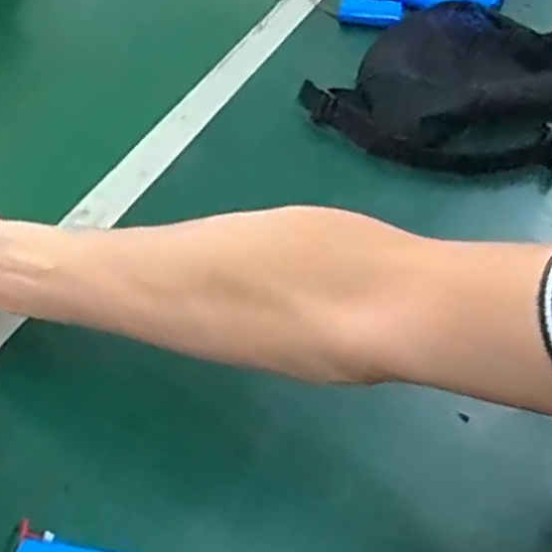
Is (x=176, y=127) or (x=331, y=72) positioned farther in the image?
(x=331, y=72)

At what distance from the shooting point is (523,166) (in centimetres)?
67.3

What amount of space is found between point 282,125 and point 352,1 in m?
0.159

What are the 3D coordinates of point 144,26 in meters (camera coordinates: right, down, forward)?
(-0.215, -0.407, 1.229)

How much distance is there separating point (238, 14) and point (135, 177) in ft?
2.642

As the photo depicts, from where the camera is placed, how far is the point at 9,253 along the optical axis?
1.537 feet

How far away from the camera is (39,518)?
1.551 ft

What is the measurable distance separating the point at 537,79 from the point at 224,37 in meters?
0.760

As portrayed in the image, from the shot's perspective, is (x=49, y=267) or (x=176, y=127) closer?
(x=49, y=267)

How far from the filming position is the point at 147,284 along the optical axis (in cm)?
42.3

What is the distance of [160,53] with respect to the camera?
1.271 metres

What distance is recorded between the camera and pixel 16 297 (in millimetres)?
467

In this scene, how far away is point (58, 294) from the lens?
1.491 feet

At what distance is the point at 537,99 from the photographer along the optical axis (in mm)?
702

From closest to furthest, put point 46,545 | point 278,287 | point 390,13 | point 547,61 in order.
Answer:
1. point 278,287
2. point 46,545
3. point 547,61
4. point 390,13

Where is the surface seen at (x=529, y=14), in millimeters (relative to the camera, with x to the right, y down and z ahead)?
(368, -379, 1072)

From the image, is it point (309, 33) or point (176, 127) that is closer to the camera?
point (176, 127)

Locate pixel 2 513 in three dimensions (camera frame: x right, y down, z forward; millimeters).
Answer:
(-160, 138, 474)

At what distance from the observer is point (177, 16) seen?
4.108 feet

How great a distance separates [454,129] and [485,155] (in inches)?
1.59

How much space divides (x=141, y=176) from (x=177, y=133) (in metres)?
0.064

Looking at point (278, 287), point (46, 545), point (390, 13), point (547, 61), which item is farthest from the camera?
point (390, 13)

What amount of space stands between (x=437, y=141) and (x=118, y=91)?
0.698 m
